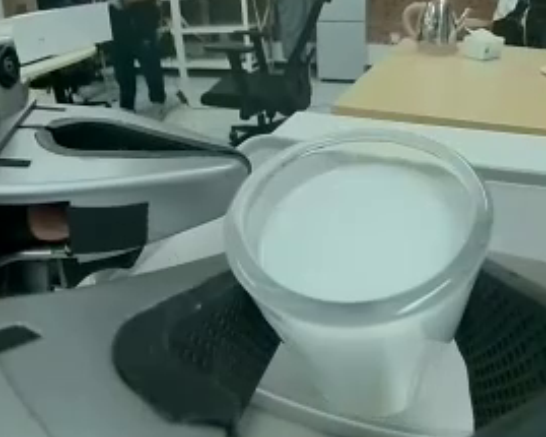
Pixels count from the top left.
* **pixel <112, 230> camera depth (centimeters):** 12
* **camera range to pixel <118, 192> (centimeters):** 12
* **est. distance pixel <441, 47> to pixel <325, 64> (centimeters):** 228
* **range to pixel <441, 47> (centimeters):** 82
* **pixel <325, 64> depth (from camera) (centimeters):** 287
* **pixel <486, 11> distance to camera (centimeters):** 216
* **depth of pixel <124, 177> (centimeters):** 12
